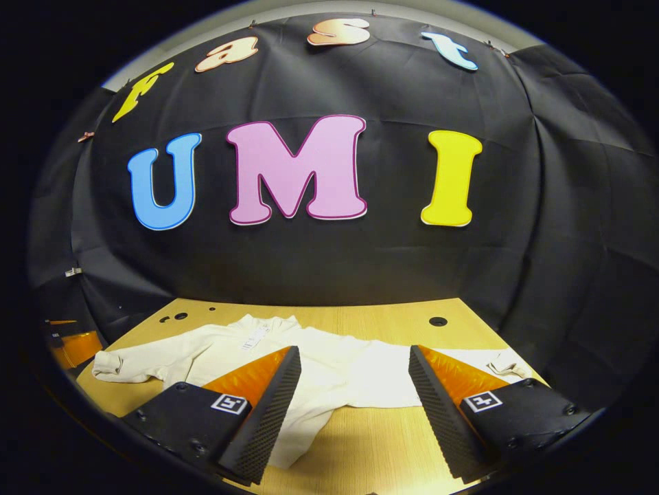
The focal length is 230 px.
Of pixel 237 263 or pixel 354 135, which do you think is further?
pixel 237 263

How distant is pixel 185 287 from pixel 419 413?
0.806 metres

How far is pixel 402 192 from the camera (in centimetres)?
51.5

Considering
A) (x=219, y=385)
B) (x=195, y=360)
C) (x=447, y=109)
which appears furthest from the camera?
(x=447, y=109)

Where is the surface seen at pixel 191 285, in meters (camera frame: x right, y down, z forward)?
(-0.497, 0.148, 0.659)

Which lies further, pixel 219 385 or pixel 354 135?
pixel 354 135

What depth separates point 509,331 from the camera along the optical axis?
0.520m

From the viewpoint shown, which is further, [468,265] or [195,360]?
[468,265]

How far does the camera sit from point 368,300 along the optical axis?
0.641 metres

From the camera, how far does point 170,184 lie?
1.578ft

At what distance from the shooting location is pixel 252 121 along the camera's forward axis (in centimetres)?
44.3

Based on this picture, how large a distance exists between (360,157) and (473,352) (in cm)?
57.9

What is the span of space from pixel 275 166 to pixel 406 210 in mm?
349

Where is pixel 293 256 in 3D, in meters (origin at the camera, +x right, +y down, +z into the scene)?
(-0.097, 0.026, 0.584)

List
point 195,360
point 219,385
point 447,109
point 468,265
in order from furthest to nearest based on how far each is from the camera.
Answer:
1. point 468,265
2. point 447,109
3. point 195,360
4. point 219,385

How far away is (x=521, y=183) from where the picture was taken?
1.536ft

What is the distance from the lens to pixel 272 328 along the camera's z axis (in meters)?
0.541

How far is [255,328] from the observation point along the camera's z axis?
1.756ft

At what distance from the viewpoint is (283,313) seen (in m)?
0.639

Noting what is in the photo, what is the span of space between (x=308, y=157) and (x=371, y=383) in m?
0.564

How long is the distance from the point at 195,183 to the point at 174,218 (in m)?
0.131

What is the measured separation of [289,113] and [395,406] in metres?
0.731

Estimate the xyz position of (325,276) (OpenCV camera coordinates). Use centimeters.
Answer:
(-1.1, 9.3, 61.1)
